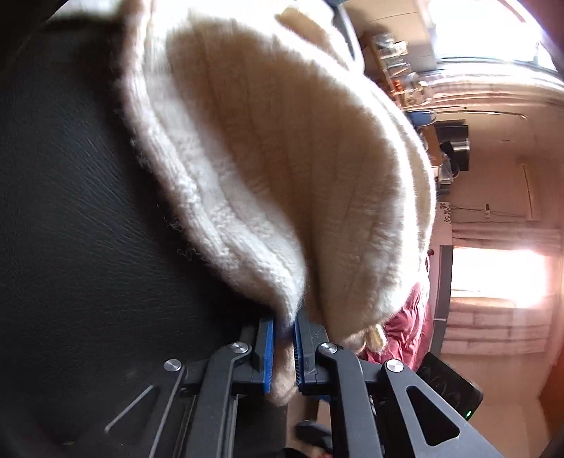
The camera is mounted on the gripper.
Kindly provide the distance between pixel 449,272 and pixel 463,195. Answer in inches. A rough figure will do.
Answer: Straight line: 37 inches.
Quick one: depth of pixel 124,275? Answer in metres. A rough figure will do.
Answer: Depth: 0.08 metres.
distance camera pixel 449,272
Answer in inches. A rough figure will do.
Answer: 80 inches.
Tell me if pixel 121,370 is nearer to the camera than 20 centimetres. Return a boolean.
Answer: true
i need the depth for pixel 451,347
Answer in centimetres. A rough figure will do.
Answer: I'd say 195 centimetres.
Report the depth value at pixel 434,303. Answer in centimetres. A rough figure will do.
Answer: It's roughly 213 centimetres from the lens.
